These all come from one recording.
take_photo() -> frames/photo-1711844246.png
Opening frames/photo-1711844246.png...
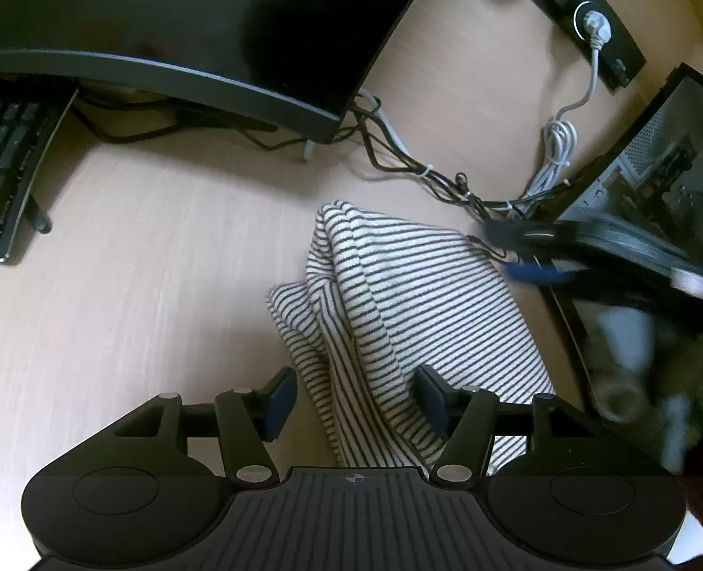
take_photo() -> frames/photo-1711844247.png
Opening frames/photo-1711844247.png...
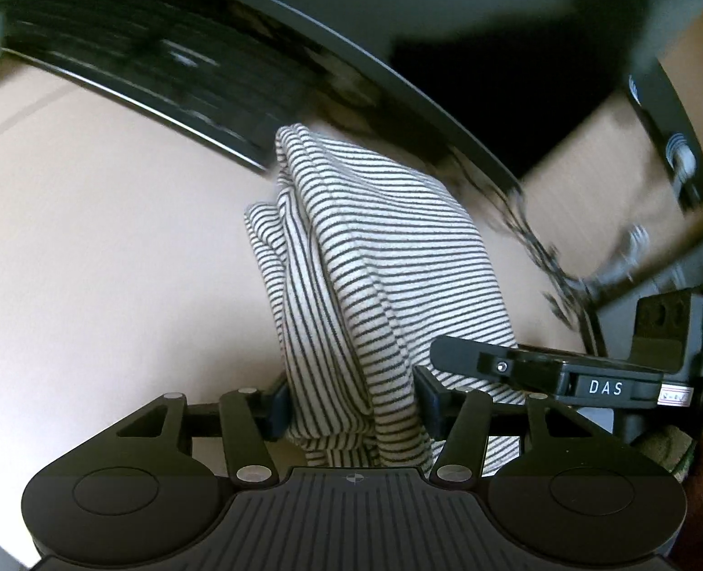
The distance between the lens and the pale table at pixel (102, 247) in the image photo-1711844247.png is 5.3 inches.
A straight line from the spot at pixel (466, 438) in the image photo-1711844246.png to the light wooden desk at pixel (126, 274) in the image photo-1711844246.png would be 7.5 inches long.
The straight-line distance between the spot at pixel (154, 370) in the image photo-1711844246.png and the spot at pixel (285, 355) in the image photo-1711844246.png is 3.0 inches.
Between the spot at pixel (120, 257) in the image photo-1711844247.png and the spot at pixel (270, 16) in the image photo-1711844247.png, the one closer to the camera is the spot at pixel (120, 257) in the image photo-1711844247.png.
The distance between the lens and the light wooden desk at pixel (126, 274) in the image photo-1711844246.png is 6.6 inches.
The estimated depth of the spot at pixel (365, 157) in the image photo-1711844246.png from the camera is 14.9 inches.
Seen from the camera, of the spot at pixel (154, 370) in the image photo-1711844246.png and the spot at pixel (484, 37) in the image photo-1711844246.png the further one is the spot at pixel (484, 37) in the image photo-1711844246.png.
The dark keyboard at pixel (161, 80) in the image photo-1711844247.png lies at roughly 6.6 inches from the camera.
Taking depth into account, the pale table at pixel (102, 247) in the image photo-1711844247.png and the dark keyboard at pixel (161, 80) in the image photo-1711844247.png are 4.7 inches apart.
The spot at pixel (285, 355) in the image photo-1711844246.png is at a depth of 7.6 inches.
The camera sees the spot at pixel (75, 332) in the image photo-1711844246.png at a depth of 5.2 inches.
